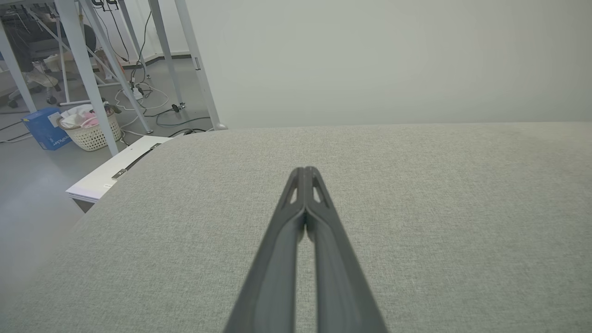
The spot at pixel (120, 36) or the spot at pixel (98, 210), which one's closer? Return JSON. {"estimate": "spot at pixel (98, 210)"}
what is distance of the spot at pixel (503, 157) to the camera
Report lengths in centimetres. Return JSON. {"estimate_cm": 33.4}
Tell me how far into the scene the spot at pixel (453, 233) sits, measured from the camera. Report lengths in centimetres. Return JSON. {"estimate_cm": 23.7}
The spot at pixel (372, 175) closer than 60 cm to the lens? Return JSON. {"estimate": true}
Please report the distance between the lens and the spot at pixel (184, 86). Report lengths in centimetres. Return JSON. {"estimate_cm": 193.3}
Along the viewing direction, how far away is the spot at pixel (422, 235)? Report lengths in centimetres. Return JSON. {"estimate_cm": 23.9}
